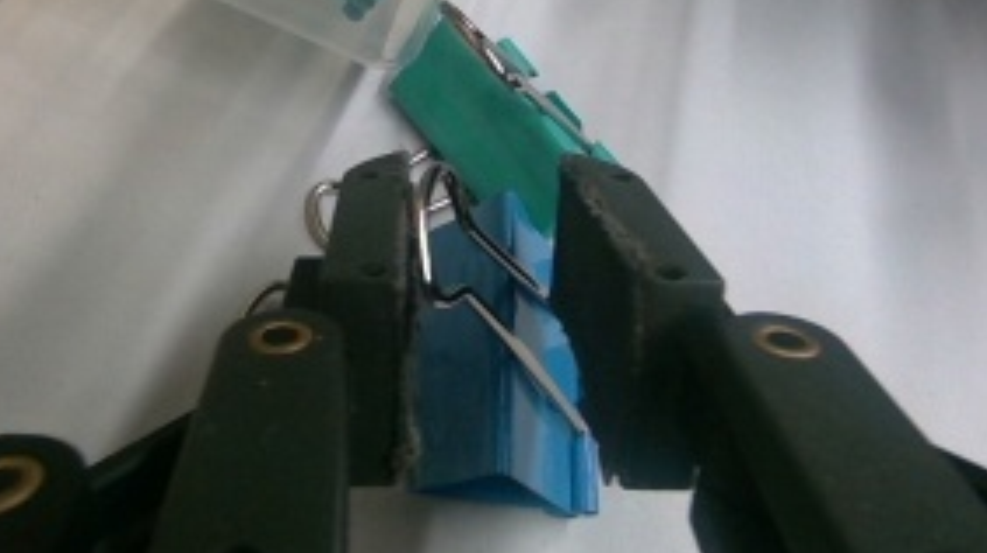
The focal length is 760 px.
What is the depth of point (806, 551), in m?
0.05
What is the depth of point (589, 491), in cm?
10.5
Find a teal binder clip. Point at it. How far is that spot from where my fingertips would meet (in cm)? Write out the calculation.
Where the fingertips would meet: at (489, 215), depth ≈ 11.2 cm
Teal binder clip: at (498, 127), depth ≈ 13.1 cm
Forward = object depth - fingertip depth = 13.1 - 11.2 = 1.9 cm
Right of the fingertips ≈ 0.3 cm
Down from the fingertips ≈ -1.4 cm
Total distance = √(forward² + right² + down²) = √(1.9² + 0.3² + (-1.4)²) = 2.4 cm
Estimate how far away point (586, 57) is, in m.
0.17
